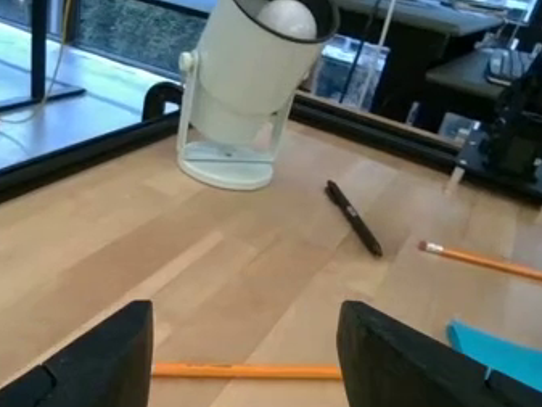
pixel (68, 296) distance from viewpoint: 0.32 metres
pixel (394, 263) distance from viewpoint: 0.48 metres
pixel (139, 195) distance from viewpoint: 0.47 metres
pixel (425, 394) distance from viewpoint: 0.07 metres
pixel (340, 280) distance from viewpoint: 0.43 metres
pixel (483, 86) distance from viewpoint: 1.05 metres
